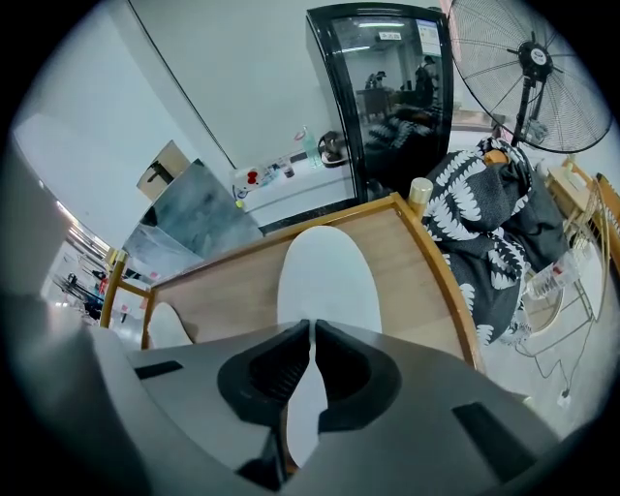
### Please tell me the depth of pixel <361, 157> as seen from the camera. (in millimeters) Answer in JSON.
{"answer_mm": 436}

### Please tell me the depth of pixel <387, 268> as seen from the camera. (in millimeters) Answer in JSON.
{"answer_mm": 146}

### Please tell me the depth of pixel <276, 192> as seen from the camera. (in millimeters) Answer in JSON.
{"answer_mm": 970}

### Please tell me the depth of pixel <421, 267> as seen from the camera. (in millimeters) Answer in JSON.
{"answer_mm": 132}

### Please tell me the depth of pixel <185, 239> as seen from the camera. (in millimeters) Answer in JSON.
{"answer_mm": 537}

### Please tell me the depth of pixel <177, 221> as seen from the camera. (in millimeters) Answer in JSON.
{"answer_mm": 508}

